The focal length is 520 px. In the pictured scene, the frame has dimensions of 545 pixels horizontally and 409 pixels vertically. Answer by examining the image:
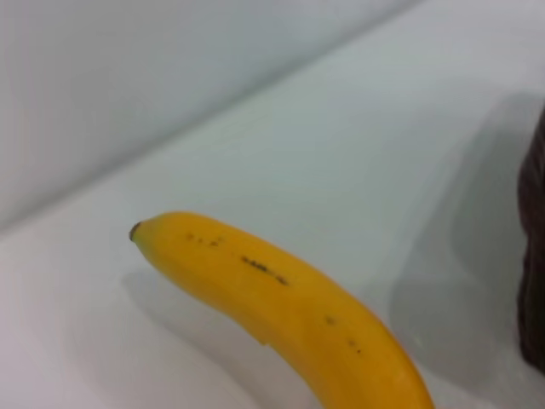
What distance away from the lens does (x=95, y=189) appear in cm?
38.8

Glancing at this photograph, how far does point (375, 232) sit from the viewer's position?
13.60 inches

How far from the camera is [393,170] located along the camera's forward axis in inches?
15.47

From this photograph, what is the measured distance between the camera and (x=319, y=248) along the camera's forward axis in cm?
33.5

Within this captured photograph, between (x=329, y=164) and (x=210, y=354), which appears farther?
(x=329, y=164)

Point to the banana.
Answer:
(289, 315)

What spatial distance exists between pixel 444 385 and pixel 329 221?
0.428ft

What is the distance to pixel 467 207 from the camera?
0.360m

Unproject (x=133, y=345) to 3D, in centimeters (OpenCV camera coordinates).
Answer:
(-7.4, 7.7, 28.9)

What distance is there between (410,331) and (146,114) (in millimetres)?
246

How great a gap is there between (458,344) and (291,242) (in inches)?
4.60

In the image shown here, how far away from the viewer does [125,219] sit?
36.3 cm

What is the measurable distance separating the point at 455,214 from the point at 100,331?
240mm

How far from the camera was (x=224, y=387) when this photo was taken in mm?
267

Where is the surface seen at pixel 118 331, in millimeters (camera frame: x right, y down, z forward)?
(-84, 71, 296)

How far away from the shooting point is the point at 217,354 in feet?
0.926

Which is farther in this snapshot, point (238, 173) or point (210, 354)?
point (238, 173)
